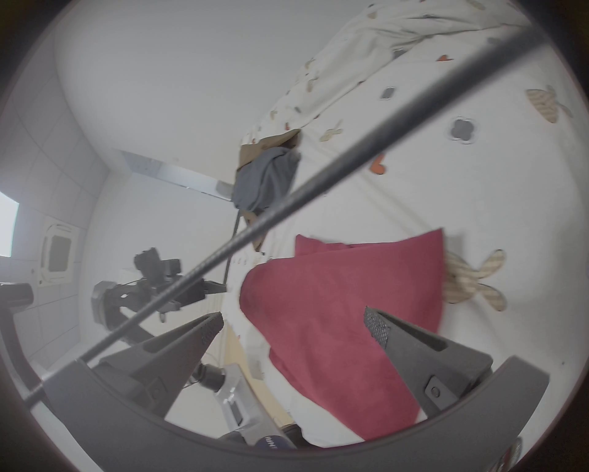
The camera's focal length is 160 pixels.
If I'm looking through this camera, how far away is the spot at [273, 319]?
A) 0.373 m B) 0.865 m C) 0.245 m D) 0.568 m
C
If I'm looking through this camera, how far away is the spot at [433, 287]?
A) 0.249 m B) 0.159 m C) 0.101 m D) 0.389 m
C
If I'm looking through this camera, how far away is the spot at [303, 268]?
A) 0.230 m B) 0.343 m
A
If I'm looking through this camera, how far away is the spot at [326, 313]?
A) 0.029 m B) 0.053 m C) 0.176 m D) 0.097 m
C
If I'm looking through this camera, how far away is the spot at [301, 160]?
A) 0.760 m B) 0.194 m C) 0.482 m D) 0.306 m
C
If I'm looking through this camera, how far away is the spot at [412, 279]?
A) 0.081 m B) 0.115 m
B
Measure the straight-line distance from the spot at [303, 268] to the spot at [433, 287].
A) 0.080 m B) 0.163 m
B
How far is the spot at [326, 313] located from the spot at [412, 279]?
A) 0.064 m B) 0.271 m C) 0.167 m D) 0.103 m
D
